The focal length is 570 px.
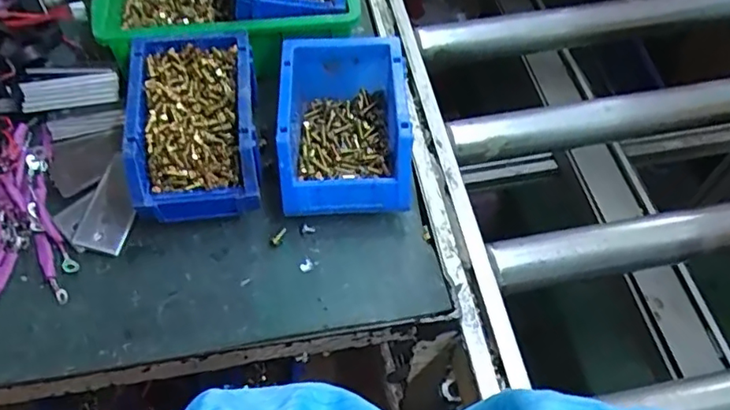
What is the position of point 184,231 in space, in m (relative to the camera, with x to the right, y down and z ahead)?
(-0.154, 0.022, 0.489)

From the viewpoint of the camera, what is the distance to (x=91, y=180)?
50.2 centimetres

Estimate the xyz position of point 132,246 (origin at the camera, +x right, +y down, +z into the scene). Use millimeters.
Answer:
(-196, 35, 484)

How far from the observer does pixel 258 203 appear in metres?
0.49

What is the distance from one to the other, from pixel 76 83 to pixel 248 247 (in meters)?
0.24

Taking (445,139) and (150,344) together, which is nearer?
(150,344)

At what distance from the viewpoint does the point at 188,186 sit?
0.47 meters

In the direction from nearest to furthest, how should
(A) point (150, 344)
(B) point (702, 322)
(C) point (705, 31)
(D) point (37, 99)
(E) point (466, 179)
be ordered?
1. (A) point (150, 344)
2. (D) point (37, 99)
3. (B) point (702, 322)
4. (E) point (466, 179)
5. (C) point (705, 31)

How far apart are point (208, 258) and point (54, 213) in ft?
0.48

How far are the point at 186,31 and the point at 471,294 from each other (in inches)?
14.10

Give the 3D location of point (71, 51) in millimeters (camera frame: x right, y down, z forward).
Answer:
(-299, -156, 585)

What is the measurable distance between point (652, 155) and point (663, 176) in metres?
0.50

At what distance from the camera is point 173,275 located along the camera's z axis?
466 millimetres

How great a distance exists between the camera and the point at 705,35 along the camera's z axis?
169.4 centimetres

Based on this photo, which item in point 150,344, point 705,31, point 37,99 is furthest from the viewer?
point 705,31

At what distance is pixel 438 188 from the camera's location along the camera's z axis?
55.2 centimetres

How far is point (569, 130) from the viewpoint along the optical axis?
0.62 m

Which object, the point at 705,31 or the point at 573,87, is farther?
the point at 705,31

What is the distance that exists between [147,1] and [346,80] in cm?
22.1

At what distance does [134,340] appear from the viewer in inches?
17.23

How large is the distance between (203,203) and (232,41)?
0.533 ft

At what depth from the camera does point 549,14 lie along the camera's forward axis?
0.72 m

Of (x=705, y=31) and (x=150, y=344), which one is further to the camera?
(x=705, y=31)
